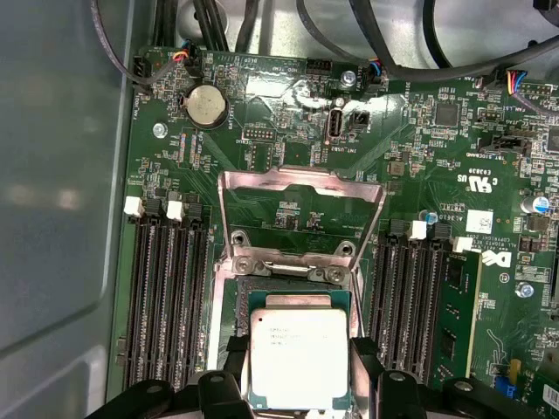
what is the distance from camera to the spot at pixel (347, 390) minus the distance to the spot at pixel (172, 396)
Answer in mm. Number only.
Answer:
43
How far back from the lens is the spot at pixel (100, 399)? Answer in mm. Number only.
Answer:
183
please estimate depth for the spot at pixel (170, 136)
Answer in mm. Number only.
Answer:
181
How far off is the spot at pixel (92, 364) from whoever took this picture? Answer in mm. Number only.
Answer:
175
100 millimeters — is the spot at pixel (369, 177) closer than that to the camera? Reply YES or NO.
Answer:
NO.
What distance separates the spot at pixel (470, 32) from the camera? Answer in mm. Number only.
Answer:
190
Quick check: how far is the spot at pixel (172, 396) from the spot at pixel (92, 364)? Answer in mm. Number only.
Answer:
103
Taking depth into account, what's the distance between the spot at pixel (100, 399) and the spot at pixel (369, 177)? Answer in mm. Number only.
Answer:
185
